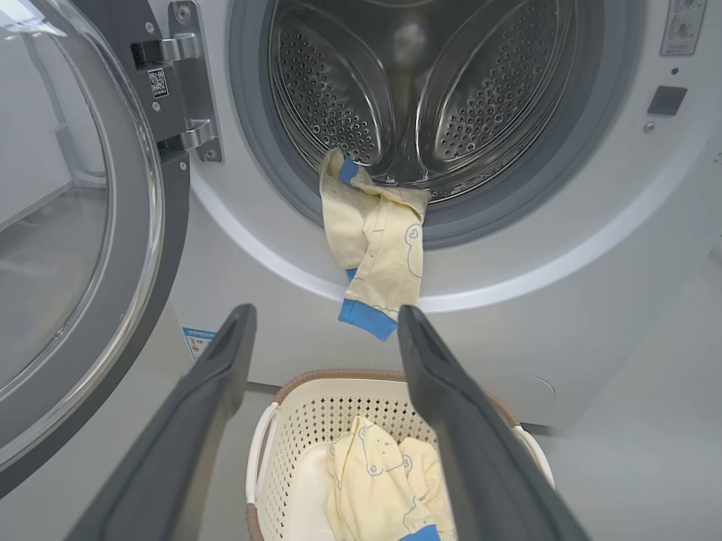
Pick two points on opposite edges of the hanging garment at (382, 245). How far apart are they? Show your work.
True size ≈ 10.0 cm
Endpoints: (327, 240), (423, 250)
Size in the image = sqrt((423 - 327)^2 + (250 - 240)^2) = 97 px
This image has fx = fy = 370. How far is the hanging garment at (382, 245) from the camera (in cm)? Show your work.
Distance = focal length * true size / size in the image = 370 * 10.0 / 97 = 38.1 cm
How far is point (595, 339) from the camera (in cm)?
42.8
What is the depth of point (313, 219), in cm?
39.8
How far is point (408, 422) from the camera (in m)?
0.496
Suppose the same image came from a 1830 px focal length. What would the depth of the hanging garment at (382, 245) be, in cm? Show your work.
Distance = focal length * true size / size in the image = 1830 * 10.0 / 97 = 188.7 cm
